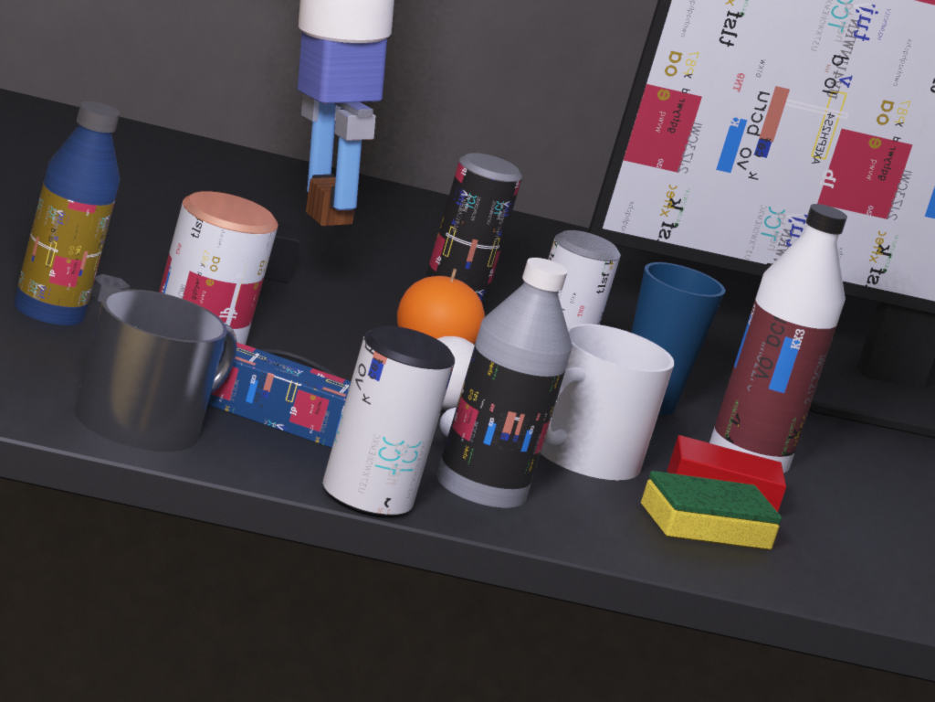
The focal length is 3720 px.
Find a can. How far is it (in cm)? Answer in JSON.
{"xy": [220, 256], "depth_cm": 277.6}
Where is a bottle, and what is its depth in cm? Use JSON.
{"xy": [785, 344], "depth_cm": 287.5}
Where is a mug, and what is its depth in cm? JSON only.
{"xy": [607, 402], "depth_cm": 278.1}
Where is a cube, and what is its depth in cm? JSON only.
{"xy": [323, 203], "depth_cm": 290.3}
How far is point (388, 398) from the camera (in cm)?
257.5
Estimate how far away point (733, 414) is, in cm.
290.7
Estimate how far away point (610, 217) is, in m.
3.074
